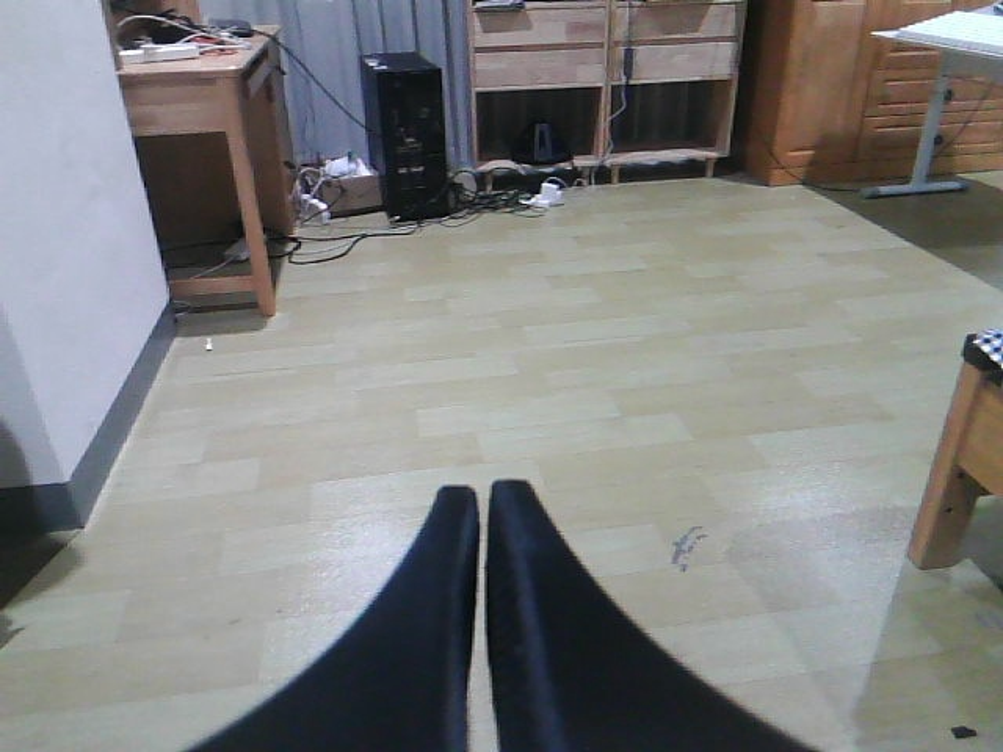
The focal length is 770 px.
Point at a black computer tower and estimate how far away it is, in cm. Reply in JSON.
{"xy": [401, 85], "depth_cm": 289.0}
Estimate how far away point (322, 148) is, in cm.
356.8
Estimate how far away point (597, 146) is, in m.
3.488
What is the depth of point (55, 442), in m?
1.429
